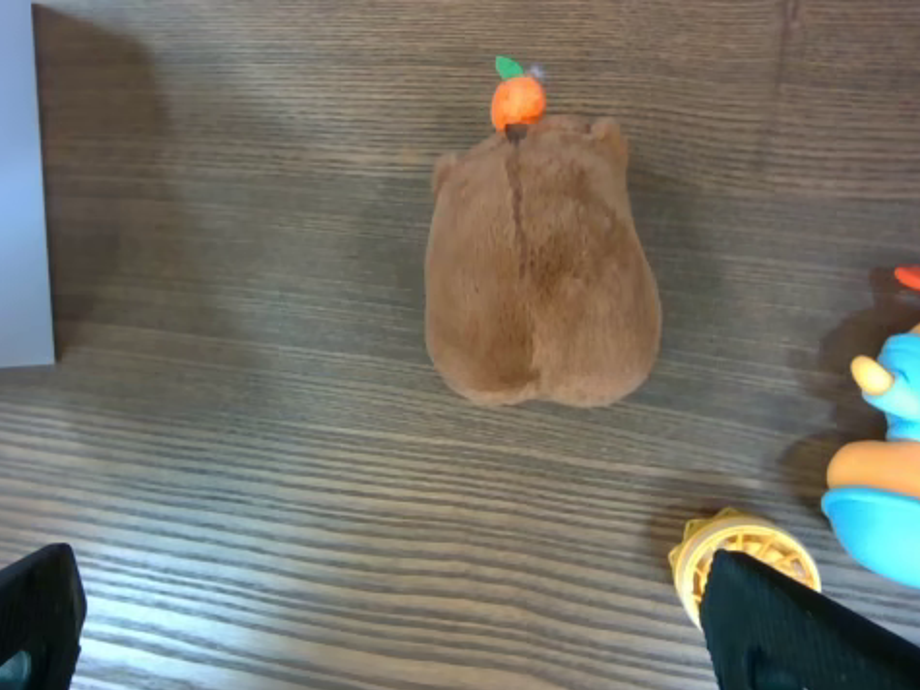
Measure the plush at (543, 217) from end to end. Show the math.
True size: about 10.2 cm
Edge pixels: (543, 119), (543, 398)
Size in pixels = 398 - 119 = 279 px
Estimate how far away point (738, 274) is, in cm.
26.6
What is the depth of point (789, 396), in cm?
26.3
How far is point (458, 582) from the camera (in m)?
0.290
